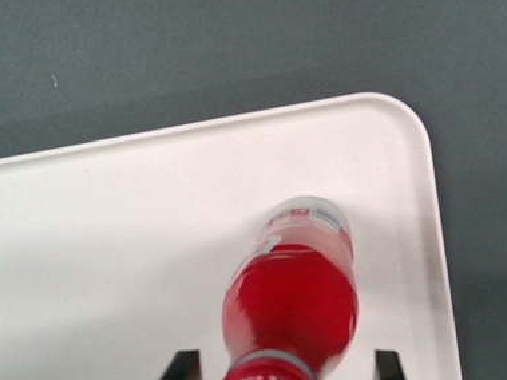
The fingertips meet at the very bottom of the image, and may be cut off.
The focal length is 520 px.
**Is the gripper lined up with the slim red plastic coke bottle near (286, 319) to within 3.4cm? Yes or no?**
yes

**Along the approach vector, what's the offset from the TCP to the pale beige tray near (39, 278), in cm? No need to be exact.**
15

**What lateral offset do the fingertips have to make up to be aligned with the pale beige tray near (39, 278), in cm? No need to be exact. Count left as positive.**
16

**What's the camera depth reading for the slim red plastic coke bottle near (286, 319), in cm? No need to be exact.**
16

